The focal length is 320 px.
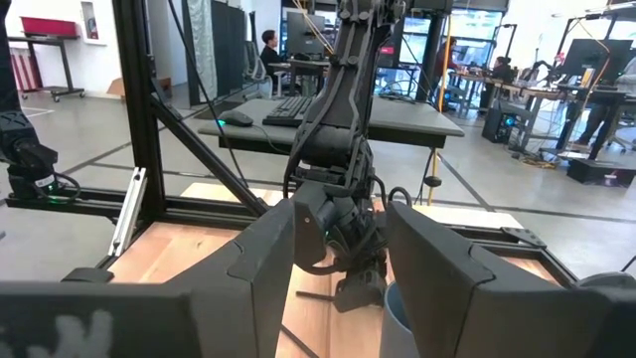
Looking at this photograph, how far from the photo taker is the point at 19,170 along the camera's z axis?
0.573 meters

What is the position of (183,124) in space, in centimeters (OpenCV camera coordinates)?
(-22.1, -9.3, 53.7)

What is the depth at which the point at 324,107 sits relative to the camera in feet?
1.221

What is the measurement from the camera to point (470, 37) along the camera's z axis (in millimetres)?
4645

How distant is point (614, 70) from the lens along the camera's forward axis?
3489 millimetres

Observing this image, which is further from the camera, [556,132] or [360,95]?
[556,132]

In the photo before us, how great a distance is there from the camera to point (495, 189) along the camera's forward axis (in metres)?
3.205

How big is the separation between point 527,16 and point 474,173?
2.552 m

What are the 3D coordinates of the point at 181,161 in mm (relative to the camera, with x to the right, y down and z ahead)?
(-1255, -177, 3001)

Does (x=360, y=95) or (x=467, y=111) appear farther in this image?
(x=467, y=111)

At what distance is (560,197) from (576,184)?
584 mm

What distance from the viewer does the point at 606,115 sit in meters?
3.630

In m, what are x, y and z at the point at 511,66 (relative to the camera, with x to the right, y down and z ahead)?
(2.702, -1.577, 4.391)

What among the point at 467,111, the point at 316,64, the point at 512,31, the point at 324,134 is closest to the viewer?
the point at 324,134

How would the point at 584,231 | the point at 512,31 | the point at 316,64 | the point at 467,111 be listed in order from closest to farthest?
the point at 584,231
the point at 316,64
the point at 512,31
the point at 467,111

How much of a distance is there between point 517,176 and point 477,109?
1.781 meters

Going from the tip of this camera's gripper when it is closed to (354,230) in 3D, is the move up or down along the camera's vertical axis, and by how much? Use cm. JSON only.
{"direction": "down", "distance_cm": 4.2}

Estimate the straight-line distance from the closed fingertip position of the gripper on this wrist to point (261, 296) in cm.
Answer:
5.0

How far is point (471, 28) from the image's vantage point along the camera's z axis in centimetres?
462.4

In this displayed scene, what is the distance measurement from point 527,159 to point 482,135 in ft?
3.686

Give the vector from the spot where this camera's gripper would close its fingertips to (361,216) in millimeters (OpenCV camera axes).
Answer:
(46, 26, 288)

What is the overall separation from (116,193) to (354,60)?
0.546 meters

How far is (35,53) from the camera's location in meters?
4.596

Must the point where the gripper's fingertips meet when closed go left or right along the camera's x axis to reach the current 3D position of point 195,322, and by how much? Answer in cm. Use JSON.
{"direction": "left", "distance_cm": 2.4}

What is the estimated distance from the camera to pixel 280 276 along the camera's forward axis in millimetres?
82

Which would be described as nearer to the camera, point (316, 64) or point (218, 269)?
point (218, 269)

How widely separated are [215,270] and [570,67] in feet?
15.951
